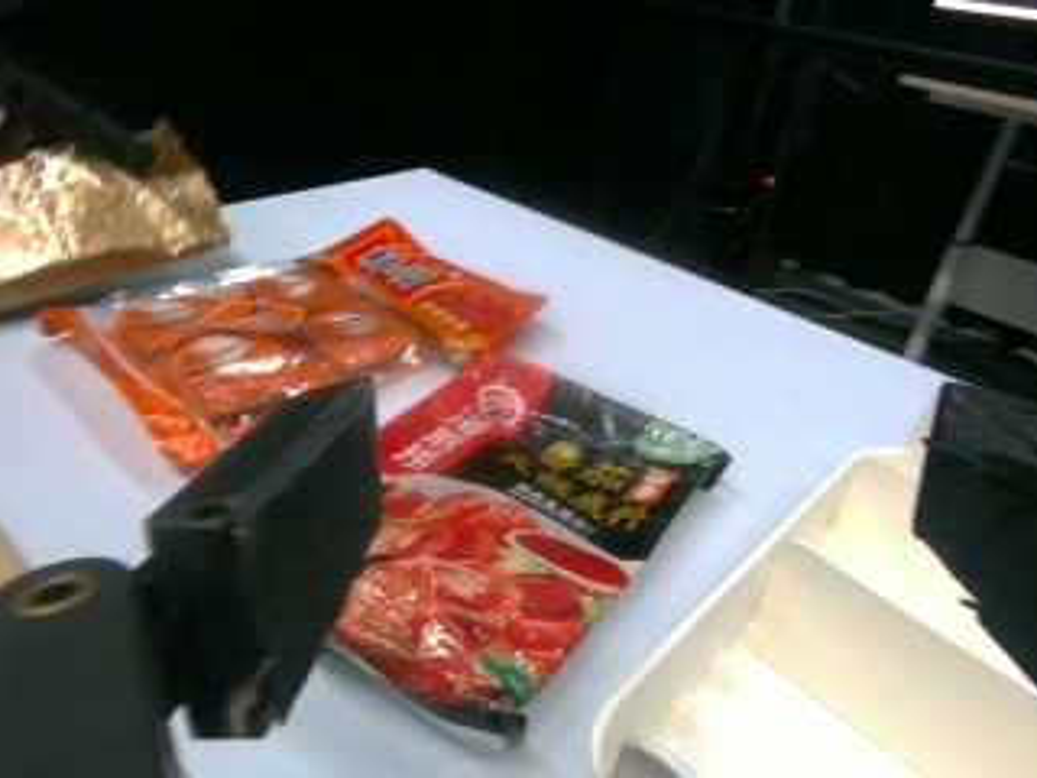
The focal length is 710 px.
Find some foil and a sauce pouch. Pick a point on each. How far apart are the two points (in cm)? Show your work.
Foil: at (24, 235), depth ≈ 41.1 cm
Sauce pouch: at (542, 478), depth ≈ 33.3 cm
Offset in the image plane ≈ 33.6 cm
Depth offset = 41.1 - 33.3 = 7.8 cm
Distance = √(offset in the image plane² + depth offset²) = √(33.6² + 7.8²) = 34.5 cm
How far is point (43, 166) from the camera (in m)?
0.417
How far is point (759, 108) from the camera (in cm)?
211.3
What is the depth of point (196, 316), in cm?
40.9
